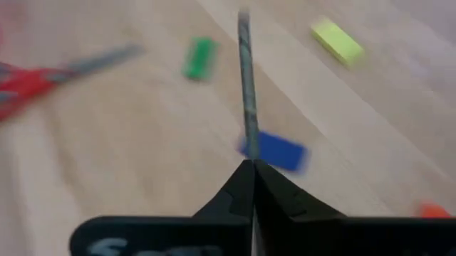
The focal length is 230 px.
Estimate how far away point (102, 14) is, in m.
0.275
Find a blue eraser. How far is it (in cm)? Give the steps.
Location: (282, 153)
Edge pixels: (259, 144), (303, 161)
Size in the image = sqrt((303 - 259)^2 + (161 - 144)^2) = 47 px
True size: about 3.5 cm
Depth = focal length * true size / size in the image = 230 * 3.5 / 47 = 17.1 cm
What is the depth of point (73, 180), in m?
0.195
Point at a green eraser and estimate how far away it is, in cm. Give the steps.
Location: (347, 50)
Edge pixels: (328, 51), (344, 33)
Size in the image = sqrt((344 - 328)^2 + (51 - 33)^2) = 24 px
True size: about 2.3 cm
Depth = focal length * true size / size in the image = 230 * 2.3 / 24 = 22.0 cm
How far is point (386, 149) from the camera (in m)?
0.170
